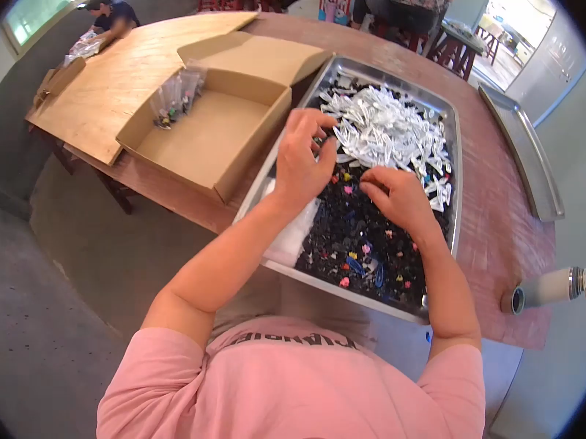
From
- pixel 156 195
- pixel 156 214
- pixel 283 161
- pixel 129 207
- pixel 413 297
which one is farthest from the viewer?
pixel 156 214

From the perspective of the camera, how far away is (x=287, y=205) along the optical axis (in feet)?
0.938

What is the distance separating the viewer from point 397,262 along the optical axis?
1.195ft

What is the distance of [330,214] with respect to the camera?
0.387m

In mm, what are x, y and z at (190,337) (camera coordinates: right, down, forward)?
(-128, 148, 235)

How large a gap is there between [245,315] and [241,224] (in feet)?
0.979

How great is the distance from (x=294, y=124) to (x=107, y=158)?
18.93 inches

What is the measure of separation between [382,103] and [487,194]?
37.0 cm

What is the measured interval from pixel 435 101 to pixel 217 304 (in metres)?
0.768

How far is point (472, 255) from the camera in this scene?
1.256ft

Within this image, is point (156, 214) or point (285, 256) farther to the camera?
point (156, 214)

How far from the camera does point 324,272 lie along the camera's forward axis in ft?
1.190

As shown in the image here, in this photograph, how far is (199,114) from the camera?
487 millimetres

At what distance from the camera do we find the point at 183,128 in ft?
1.566

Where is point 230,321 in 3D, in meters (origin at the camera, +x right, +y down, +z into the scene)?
(-0.143, 0.235, 0.468)

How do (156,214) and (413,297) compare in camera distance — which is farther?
(156,214)

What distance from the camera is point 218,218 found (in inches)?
16.03

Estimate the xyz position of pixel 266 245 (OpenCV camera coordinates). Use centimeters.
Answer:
(-3.5, 3.5, 29.7)

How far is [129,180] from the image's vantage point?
1.395 ft

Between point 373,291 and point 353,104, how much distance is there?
0.387 m

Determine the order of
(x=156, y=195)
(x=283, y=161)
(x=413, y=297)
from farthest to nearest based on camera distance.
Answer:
(x=156, y=195) > (x=413, y=297) > (x=283, y=161)

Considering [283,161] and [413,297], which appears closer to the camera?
[283,161]

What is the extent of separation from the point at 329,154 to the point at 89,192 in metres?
1.932
